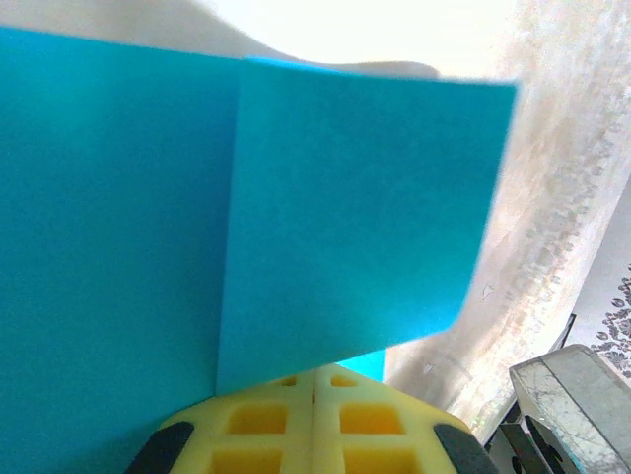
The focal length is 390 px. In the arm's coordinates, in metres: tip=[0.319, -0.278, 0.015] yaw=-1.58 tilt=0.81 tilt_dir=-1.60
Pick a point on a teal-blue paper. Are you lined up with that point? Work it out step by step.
Teal-blue paper: pixel (116, 133)
Going straight down, the gripper lands at: (291, 366)
Gap right in the picture ≈ -0.030 m
Gap up in the picture ≈ 0.063 m
Picture right, in the arm's axes = (cos(yaw), sin(yaw)) = (cos(-1.58), sin(-1.58)) = (-0.009, -1.000)
Picture up, in the arm's axes = (-sin(yaw), cos(yaw)) = (1.000, -0.009)
Move = gap right × picture right + gap up × picture up = -0.030 × (-0.009, -1.000) + 0.063 × (1.000, -0.009) = (0.063, 0.029) m
New position = tip + move = (0.319, -0.278) + (0.063, 0.029) = (0.382, -0.249) m
Distance to move = √(0.063² + 0.029²) = 0.069 m
Lined up (within 0.02 m)? 0.069 ≥ 0.02, so no
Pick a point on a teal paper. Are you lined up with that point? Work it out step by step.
Teal paper: pixel (365, 177)
Going straight down, the gripper lands at: (291, 366)
Gap right in the picture ≈ 0.016 m
Gap up in the picture ≈ 0.048 m
Picture right, in the arm's axes = (cos(yaw), sin(yaw)) = (cos(-1.58), sin(-1.58)) = (-0.009, -1.000)
Picture up, in the arm's axes = (-sin(yaw), cos(yaw)) = (1.000, -0.009)
Move = gap right × picture right + gap up × picture up = 0.016 × (-0.009, -1.000) + 0.048 × (1.000, -0.009) = (0.048, -0.016) m
New position = tip + move = (0.319, -0.278) + (0.048, -0.016) = (0.367, -0.294) m
Distance to move = √(0.048² + (-0.016)²) = 0.051 m
Lined up (within 0.02 m)? 0.051 ≥ 0.02, so no
